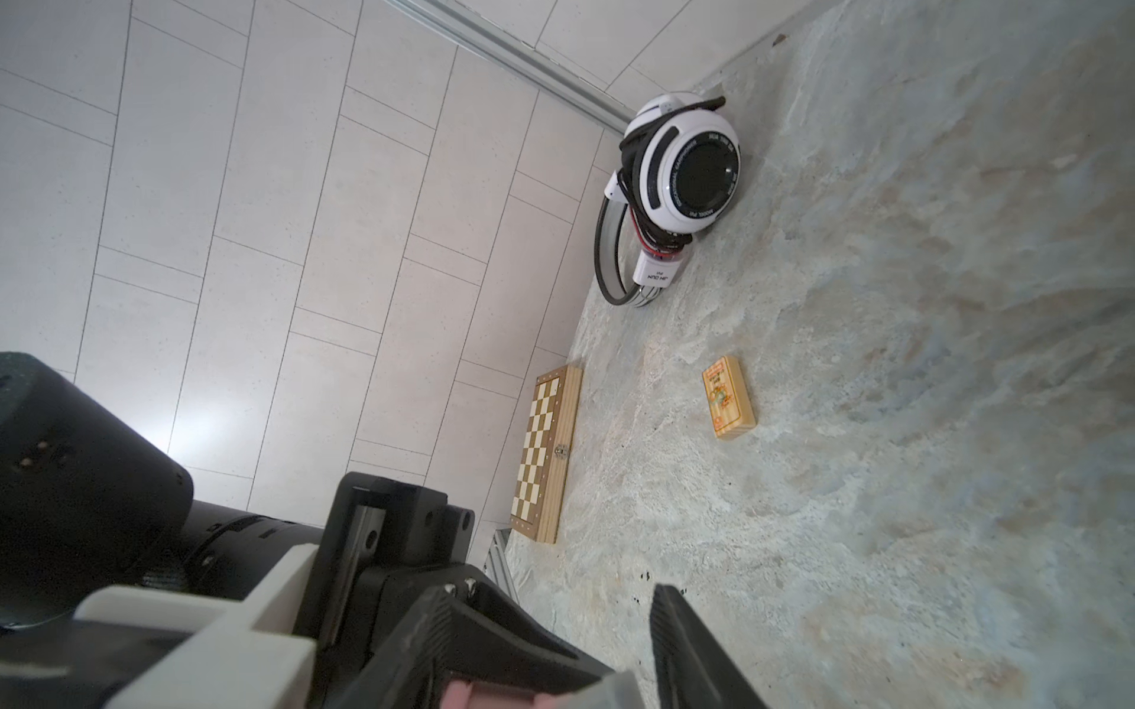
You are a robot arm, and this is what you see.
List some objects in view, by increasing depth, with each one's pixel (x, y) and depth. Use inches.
1. small wooden box: [732, 413], 12.1 in
2. white black headphones: [678, 171], 13.9 in
3. small wooden box: [537, 501], 22.4 in

